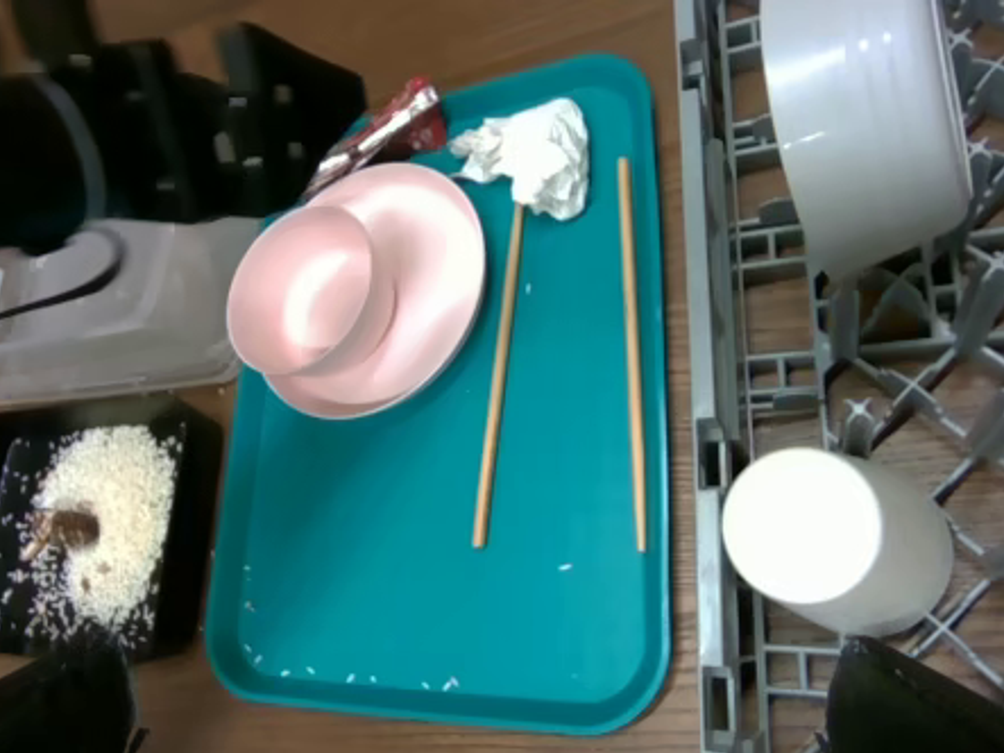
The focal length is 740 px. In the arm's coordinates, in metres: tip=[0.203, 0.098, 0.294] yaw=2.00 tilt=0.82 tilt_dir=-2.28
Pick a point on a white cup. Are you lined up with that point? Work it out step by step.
White cup: pixel (837, 534)
Spot straight below the gripper: (699, 647)
Error right in the picture ≈ 0.051 m
Error up in the picture ≈ 0.039 m
Picture right, in the arm's axes = (cos(yaw), sin(yaw)) = (cos(2.00), sin(2.00)) = (-0.416, 0.909)
Picture up, in the arm's axes = (-sin(yaw), cos(yaw)) = (-0.909, -0.416)
Move = error right · picture right + error up · picture up = 0.051 · (-0.416, 0.909) + 0.039 · (-0.909, -0.416) = (-0.057, 0.030) m
Target = tip + move = (0.203, 0.098) + (-0.057, 0.030) = (0.146, 0.128) m
Length of the move = √((-0.057)² + 0.030²) = 0.064 m
Lined up (within 0.02 m)? 0.064 ≥ 0.02, so no
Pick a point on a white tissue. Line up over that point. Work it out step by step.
White tissue: pixel (531, 146)
Spot straight below the gripper: (699, 647)
Error right in the picture ≈ -0.086 m
Error up in the picture ≈ 0.289 m
Picture right, in the arm's axes = (cos(yaw), sin(yaw)) = (cos(2.00), sin(2.00)) = (-0.416, 0.909)
Picture up, in the arm's axes = (-sin(yaw), cos(yaw)) = (-0.909, -0.416)
Move = error right · picture right + error up · picture up = -0.086 · (-0.416, 0.909) + 0.289 · (-0.909, -0.416) = (-0.227, -0.198) m
Target = tip + move = (0.203, 0.098) + (-0.227, -0.198) = (-0.024, -0.100) m
Length of the move = √((-0.227)² + (-0.198)²) = 0.301 m
Lined up before moving (within 0.02 m)? 0.301 ≥ 0.02, so no
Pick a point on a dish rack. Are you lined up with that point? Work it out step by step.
Dish rack: pixel (998, 366)
Spot straight below the gripper: (699, 647)
Error right in the picture ≈ 0.129 m
Error up in the picture ≈ 0.121 m
Picture right, in the arm's axes = (cos(yaw), sin(yaw)) = (cos(2.00), sin(2.00)) = (-0.416, 0.909)
Picture up, in the arm's axes = (-sin(yaw), cos(yaw)) = (-0.909, -0.416)
Move = error right · picture right + error up · picture up = 0.129 · (-0.416, 0.909) + 0.121 · (-0.909, -0.416) = (-0.164, 0.067) m
Target = tip + move = (0.203, 0.098) + (-0.164, 0.067) = (0.039, 0.165) m
Length of the move = √((-0.164)² + 0.067²) = 0.177 m
Lined up (within 0.02 m)? 0.177 ≥ 0.02, so no
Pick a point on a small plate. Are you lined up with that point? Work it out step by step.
Small plate: pixel (404, 200)
Spot straight below the gripper: (699, 647)
Error right in the picture ≈ -0.186 m
Error up in the picture ≈ 0.286 m
Picture right, in the arm's axes = (cos(yaw), sin(yaw)) = (cos(2.00), sin(2.00)) = (-0.416, 0.909)
Picture up, in the arm's axes = (-sin(yaw), cos(yaw)) = (-0.909, -0.416)
Move = error right · picture right + error up · picture up = -0.186 · (-0.416, 0.909) + 0.286 · (-0.909, -0.416) = (-0.183, -0.288) m
Target = tip + move = (0.203, 0.098) + (-0.183, -0.288) = (0.020, -0.190) m
Length of the move = √((-0.183)² + (-0.288)²) = 0.341 m
Lined up (within 0.02 m)? 0.341 ≥ 0.02, so no
